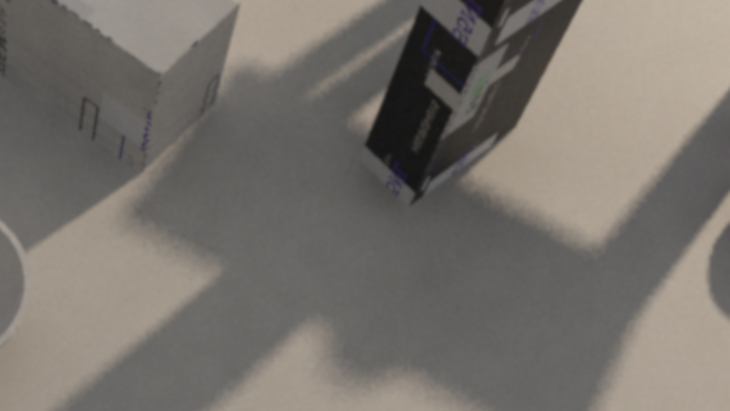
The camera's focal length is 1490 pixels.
How far from the camera would you say the box seen at <488, 32> is?
a) 37.9 centimeters
b) 220.2 centimeters
c) 68.2 centimeters
d) 122.5 centimeters
Answer: c
Tell me if the surface at <496, 26> is beyond 30 centimeters from the camera.
a) No
b) Yes
Answer: b
What is the depth value of the surface at <115, 21>?
a) 33.5 centimeters
b) 151.7 centimeters
c) 15.8 centimeters
d) 71.3 centimeters
Answer: d
How much further from the camera does the surface at <395, 7> appear to be than the surface at <223, 26>?
a) 13.7 centimeters
b) 56.2 centimeters
c) 27.8 centimeters
d) 113.8 centimeters
Answer: a
